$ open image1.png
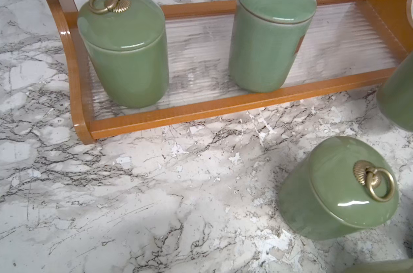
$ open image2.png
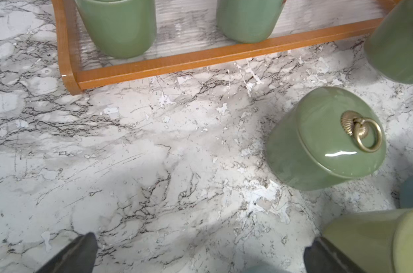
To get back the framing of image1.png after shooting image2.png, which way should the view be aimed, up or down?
up
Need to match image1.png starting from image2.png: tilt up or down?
up
